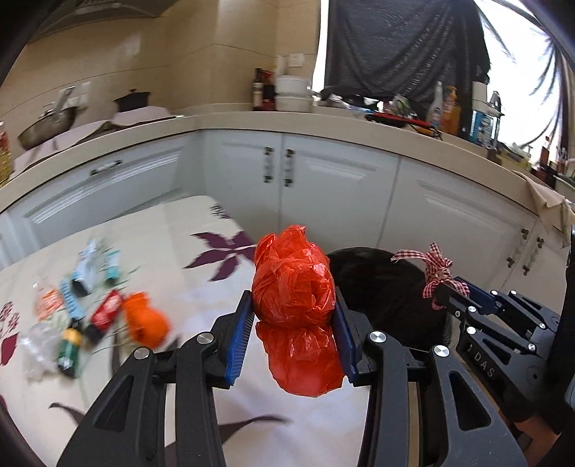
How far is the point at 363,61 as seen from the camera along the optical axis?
0.807 metres

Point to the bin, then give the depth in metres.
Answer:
(381, 284), 0.439 metres

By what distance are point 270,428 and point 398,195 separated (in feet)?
1.800

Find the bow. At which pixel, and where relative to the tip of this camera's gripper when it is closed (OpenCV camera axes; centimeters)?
(437,273), offset (13.9, -0.4, 4.3)

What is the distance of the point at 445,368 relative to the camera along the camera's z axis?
52 millimetres

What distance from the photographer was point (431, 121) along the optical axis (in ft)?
2.478

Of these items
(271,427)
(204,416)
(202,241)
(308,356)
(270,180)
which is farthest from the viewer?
(270,180)

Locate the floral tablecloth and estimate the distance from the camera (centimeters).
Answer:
[180,252], 28.6 centimeters

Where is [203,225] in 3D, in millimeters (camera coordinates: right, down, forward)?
(-144, -26, 348)

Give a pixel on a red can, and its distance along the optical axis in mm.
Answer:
(106, 311), 162 mm

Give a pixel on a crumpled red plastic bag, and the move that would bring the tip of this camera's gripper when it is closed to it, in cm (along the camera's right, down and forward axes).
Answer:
(293, 287), offset (0.2, -1.5, -3.8)

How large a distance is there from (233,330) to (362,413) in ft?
0.450

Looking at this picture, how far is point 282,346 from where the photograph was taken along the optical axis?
91mm

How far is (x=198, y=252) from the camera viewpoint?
28.8 centimetres

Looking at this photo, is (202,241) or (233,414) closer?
(233,414)

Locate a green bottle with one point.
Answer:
(68, 350)

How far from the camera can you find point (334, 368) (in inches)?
3.40

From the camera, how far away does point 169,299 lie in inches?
8.42

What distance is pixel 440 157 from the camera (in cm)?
38.3

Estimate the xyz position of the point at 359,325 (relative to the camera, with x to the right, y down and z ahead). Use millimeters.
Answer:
(29, 35, 85)

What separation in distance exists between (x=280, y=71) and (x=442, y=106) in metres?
0.846

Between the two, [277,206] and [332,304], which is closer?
[332,304]

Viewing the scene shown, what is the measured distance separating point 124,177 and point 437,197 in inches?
36.62
